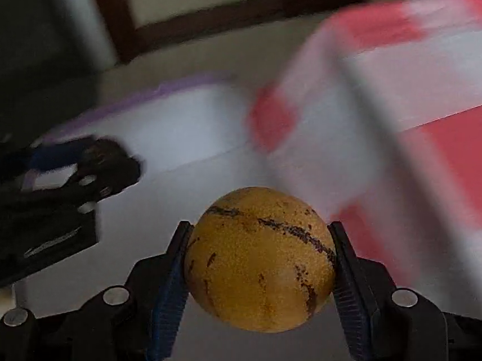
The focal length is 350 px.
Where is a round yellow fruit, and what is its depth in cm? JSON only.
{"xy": [259, 266], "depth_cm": 9.0}
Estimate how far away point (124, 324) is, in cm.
7.0
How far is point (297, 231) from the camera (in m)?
0.10
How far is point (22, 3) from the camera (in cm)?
103.1
